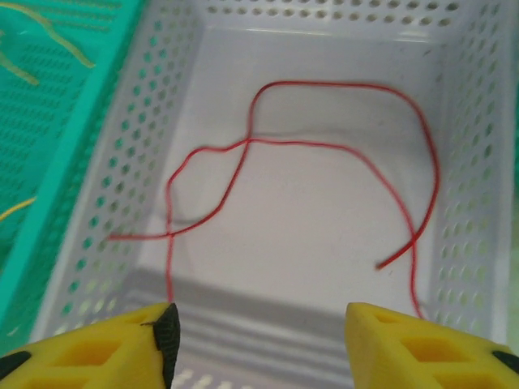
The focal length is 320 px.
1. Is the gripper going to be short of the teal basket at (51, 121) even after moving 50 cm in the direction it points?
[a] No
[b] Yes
[a] No
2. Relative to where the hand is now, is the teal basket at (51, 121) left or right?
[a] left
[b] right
[a] left
